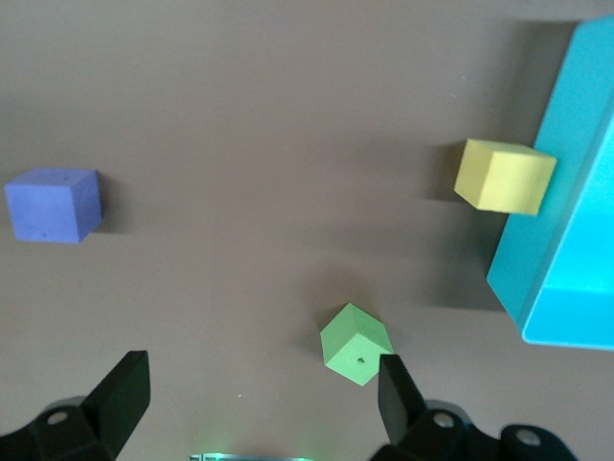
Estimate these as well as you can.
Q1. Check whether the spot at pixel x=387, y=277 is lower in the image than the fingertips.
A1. No.

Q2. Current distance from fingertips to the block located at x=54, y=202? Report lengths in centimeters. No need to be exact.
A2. 31 centimeters.

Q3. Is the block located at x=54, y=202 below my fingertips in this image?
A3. No.

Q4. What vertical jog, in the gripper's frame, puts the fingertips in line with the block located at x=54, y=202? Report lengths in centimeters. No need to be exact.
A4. 5 centimeters up.

